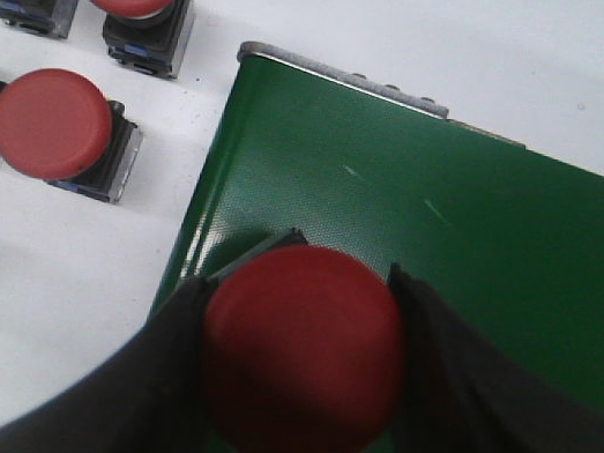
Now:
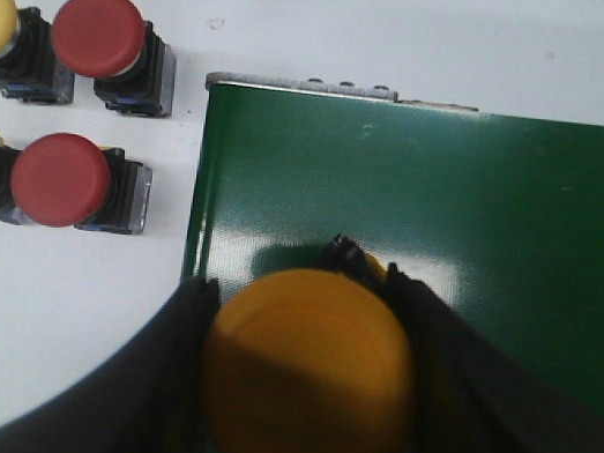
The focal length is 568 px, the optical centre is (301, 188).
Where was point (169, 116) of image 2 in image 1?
[174, 78]
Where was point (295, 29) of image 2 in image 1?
[329, 17]
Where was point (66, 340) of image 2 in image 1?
[6, 304]
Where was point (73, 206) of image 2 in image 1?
[62, 159]
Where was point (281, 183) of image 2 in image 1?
[302, 181]
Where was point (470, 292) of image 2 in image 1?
hidden
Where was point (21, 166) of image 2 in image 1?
[7, 99]
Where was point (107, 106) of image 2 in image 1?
[110, 52]
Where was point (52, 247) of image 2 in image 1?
[11, 197]
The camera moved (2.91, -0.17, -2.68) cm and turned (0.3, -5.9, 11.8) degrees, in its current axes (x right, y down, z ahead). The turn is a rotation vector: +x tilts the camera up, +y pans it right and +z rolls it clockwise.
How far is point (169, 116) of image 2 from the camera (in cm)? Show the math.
Match in image 1: (174, 78)
Lens distortion: small
With the camera's turn undone = (174, 78) rotated by (-0.3, 5.9, -11.8) degrees = (215, 105)
Parallax in x = 215 - 169 = 46 px
Pixels from centre = 215 - 301 = -86 px
Depth = (focal length * move right - pixels from centre * move ahead) / parallax = (568 * 2.91 - (-86) * (-2.68)) / 46 = (1652.88 - 230.48) / 46 = 1422.4 / 46 = 30.9 cm
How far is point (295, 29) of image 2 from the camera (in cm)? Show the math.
Match in image 1: (329, 17)
Lens distortion: small
With the camera's turn undone = (329, 17) rotated by (-0.3, 5.9, -11.8) degrees = (352, 11)
Parallax in x = 352 - 295 = 57 px
Pixels from centre = 352 - 301 = 51 px
Depth = (focal length * move right - pixels from centre * move ahead) / parallax = (568 * 2.91 - 51 * (-2.68)) / 57 = (1652.88 - (-136.68)) / 57 = 1789.56 / 57 = 31.4 cm
